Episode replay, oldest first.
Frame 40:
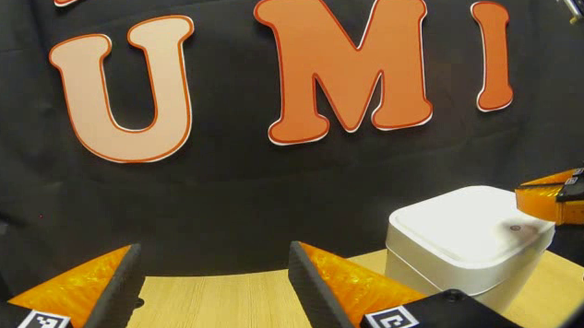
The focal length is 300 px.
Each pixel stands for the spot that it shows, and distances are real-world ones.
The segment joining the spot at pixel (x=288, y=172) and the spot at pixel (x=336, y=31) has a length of 0.22 metres.
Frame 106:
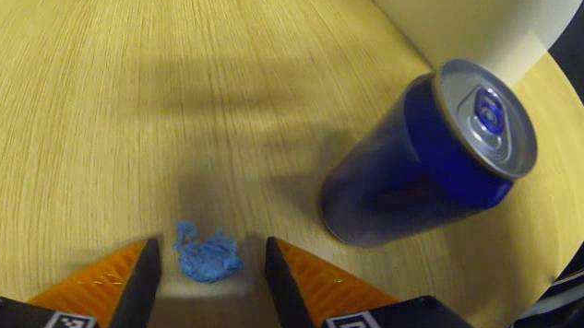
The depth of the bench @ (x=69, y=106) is 0.15 metres.
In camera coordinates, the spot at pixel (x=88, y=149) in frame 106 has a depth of 0.15 metres.
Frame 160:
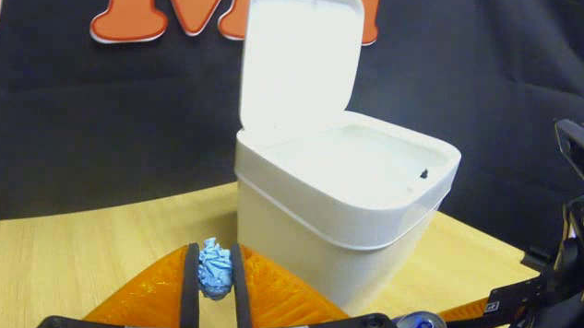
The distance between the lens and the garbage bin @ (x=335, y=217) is 0.23 metres.
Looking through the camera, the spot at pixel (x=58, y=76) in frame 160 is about 0.31 metres away.
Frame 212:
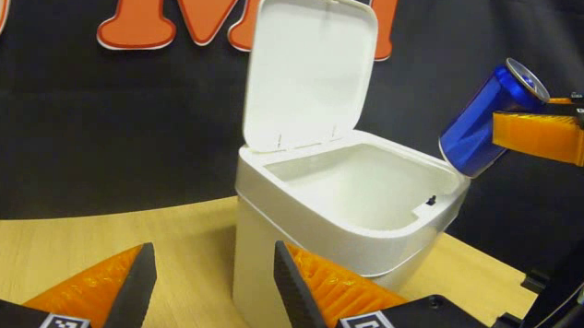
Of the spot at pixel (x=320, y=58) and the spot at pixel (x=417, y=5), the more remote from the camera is the spot at pixel (x=417, y=5).
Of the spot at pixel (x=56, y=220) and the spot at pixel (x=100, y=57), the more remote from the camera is the spot at pixel (x=56, y=220).
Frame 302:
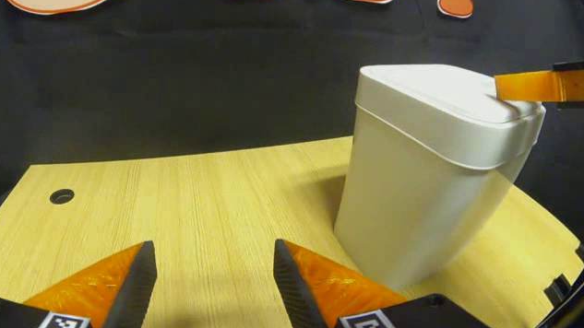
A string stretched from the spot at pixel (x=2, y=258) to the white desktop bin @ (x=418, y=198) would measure 0.63 metres.
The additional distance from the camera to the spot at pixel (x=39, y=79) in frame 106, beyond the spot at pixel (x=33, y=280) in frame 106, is 0.05 metres.
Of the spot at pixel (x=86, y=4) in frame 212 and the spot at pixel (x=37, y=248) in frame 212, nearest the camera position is the spot at pixel (x=86, y=4) in frame 212.
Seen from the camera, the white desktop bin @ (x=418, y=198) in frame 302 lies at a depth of 0.31 metres.
